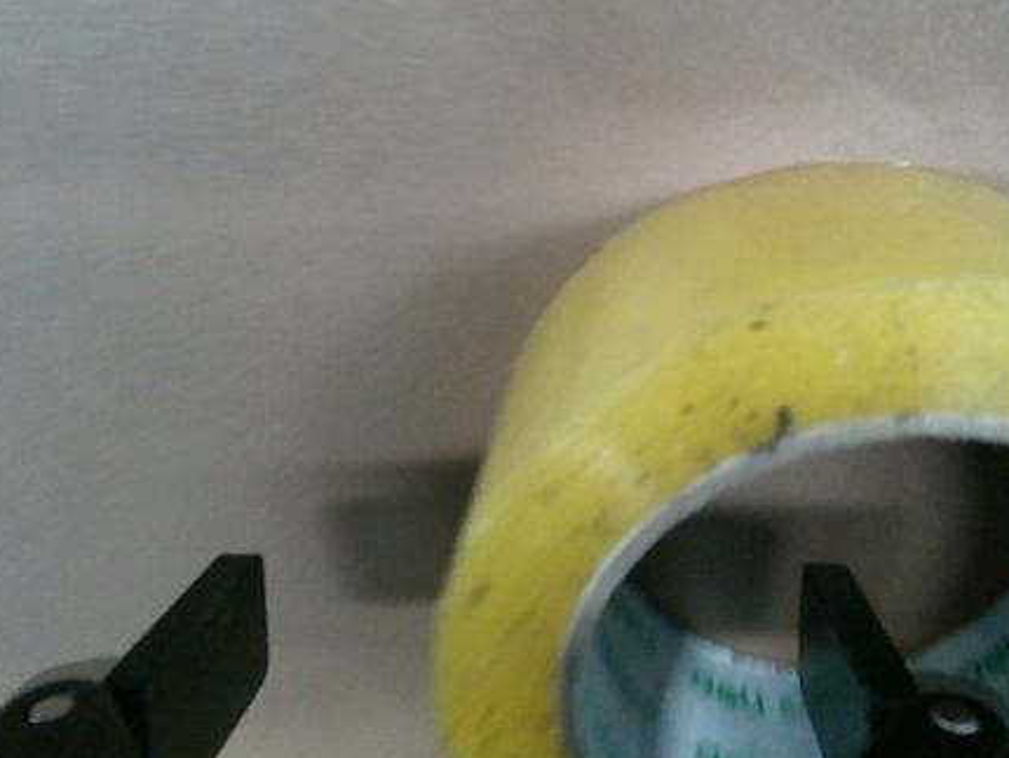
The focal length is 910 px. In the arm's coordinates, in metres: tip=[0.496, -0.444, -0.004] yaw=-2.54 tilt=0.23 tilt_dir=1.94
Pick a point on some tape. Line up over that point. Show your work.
Tape: at (810, 310)
Going straight down, the gripper lands at: (534, 612)
Gap right in the picture ≈ 0.036 m
Gap up in the picture ≈ 0.077 m
Picture right, in the arm's axes = (cos(yaw), sin(yaw)) = (cos(-2.54), sin(-2.54)) = (-0.824, -0.566)
Picture up, in the arm's axes = (-sin(yaw), cos(yaw)) = (0.566, -0.824)
Move = gap right × picture right + gap up × picture up = 0.036 × (-0.824, -0.566) + 0.077 × (0.566, -0.824) = (0.014, -0.084) m
New position = tip + move = (0.496, -0.444) + (0.014, -0.084) = (0.510, -0.528) m
Distance to move = √(0.014² + (-0.084)²) = 0.085 m
Lined up already (within 0.02 m)? 0.085 ≥ 0.02, so no
